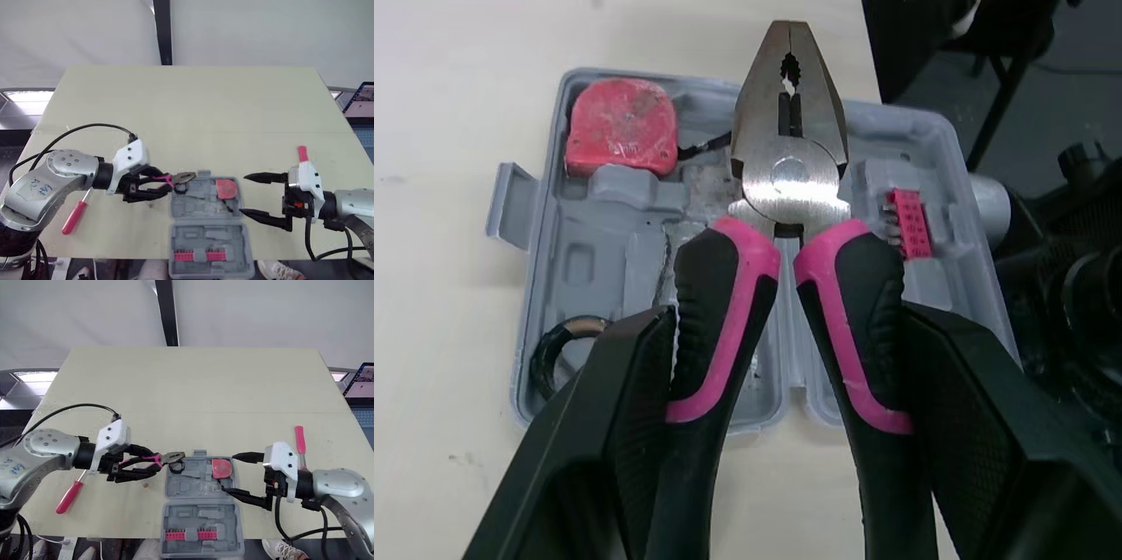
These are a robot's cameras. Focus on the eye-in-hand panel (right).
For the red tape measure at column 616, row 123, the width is 5.8 cm.
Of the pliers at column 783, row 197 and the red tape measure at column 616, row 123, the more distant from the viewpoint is the red tape measure.
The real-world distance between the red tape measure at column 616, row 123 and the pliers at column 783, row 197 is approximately 18.4 cm.
